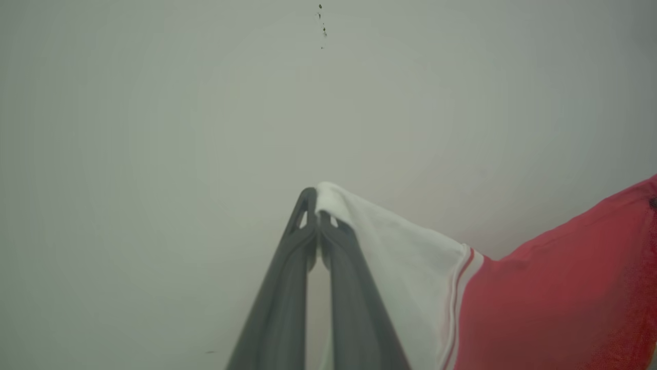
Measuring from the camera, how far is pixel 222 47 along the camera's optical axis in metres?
0.34

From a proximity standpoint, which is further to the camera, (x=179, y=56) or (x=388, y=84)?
(x=388, y=84)

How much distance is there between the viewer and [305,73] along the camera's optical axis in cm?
36.1

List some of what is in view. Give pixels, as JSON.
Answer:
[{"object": "garment", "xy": [554, 298]}]

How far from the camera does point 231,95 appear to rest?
1.141 feet

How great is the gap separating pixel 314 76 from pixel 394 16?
0.518ft

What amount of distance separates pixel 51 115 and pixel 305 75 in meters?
0.32

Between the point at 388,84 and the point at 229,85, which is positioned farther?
the point at 388,84

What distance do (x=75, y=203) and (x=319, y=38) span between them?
0.39 m

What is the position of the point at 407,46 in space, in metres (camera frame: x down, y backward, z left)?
(-0.203, -0.386, -0.122)

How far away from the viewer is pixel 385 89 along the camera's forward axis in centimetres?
39.3

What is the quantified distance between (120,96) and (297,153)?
24.4cm

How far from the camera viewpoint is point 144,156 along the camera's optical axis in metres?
0.33

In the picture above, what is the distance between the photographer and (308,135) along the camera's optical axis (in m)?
0.38

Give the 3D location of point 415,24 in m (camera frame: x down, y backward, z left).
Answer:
(-0.238, -0.386, -0.135)

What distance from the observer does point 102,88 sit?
1.016 ft

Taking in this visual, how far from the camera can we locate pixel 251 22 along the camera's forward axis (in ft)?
1.13
